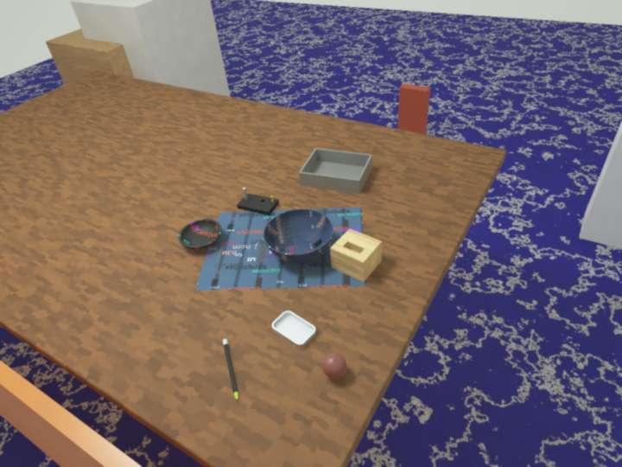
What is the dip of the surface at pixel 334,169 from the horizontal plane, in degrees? 0 degrees
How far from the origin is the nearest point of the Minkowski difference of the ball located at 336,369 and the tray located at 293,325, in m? 0.054 m
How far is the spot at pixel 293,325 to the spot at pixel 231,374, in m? 0.138 m
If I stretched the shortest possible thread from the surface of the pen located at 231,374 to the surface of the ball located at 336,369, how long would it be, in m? 0.140 m
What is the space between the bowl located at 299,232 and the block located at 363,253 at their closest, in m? 0.013 m
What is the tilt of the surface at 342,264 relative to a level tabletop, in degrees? 90 degrees
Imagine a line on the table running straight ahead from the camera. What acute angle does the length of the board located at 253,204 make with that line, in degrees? 61 degrees
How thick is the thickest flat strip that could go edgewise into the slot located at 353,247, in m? 0.017 m
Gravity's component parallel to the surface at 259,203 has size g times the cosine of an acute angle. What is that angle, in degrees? 89 degrees
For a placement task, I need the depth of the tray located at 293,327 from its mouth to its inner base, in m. 0.008 m
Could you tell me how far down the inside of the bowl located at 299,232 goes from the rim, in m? 0.055 m
